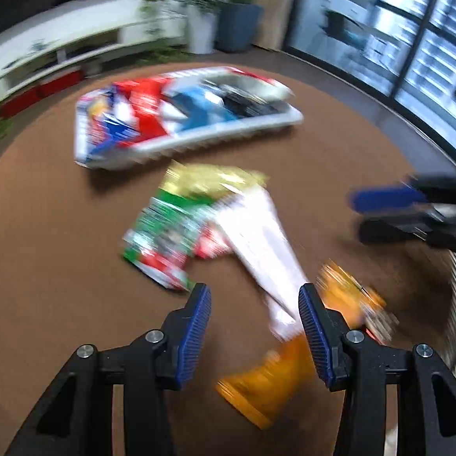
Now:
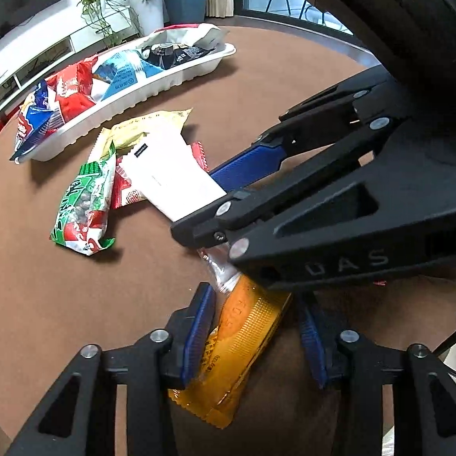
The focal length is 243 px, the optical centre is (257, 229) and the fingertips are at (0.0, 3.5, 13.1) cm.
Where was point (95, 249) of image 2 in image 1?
[178, 287]
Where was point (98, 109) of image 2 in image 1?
[175, 141]
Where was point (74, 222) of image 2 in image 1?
[155, 251]
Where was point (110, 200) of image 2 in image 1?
[198, 245]
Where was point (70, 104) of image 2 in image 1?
[145, 124]
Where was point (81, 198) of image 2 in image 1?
[163, 232]
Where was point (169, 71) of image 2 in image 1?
[243, 123]
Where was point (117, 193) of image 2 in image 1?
[205, 240]
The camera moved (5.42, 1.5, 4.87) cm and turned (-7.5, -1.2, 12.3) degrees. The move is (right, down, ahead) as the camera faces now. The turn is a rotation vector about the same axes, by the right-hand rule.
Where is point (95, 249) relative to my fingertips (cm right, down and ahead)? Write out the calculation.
Same point in image 1: (178, 287)
Lens distortion: too large to triangulate
Depth ≈ 13.0 cm
Right of the camera ≈ -10.4 cm
Down from the camera ≈ 1.3 cm
Offset = (right, down, depth) − fingertips = (-10.4, 1.3, 13.0) − (0.0, 3.5, 13.1) = (-10.4, -2.2, -0.1) cm
Between the fingers? no
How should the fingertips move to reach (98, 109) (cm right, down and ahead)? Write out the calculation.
Same point in image 1: (175, 141)
Lens distortion: too large to triangulate
Depth ≈ 18.5 cm
Right of the camera ≈ -16.3 cm
Down from the camera ≈ -12.3 cm
Offset = (right, down, depth) − fingertips = (-16.3, -12.3, 18.5) − (0.0, 3.5, 13.1) = (-16.3, -15.8, 5.4) cm
Between the fingers? no
